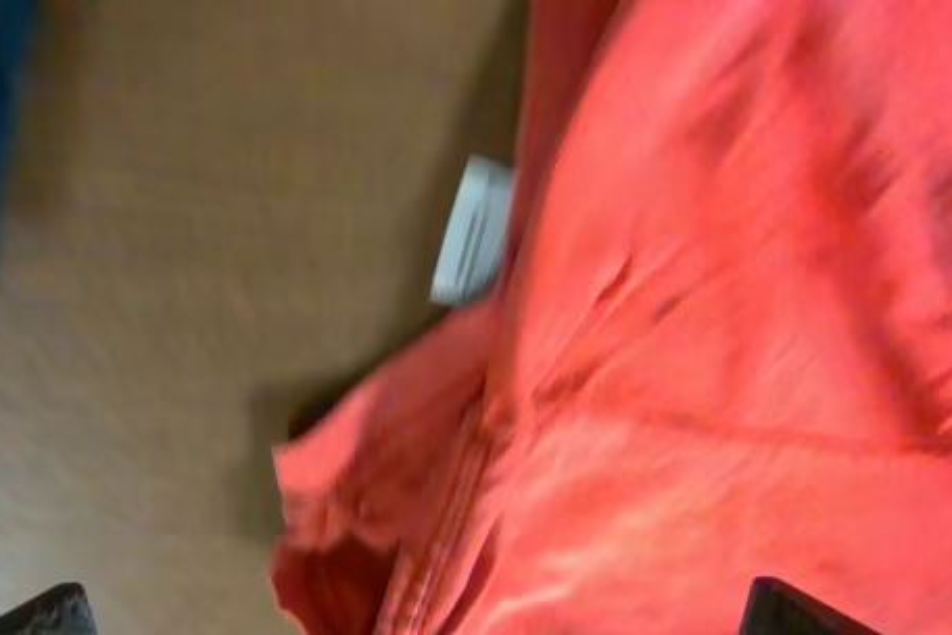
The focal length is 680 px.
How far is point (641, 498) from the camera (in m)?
0.212
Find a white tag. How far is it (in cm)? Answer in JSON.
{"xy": [479, 218], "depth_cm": 17.7}
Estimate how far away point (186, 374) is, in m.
0.178
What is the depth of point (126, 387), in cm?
17.6
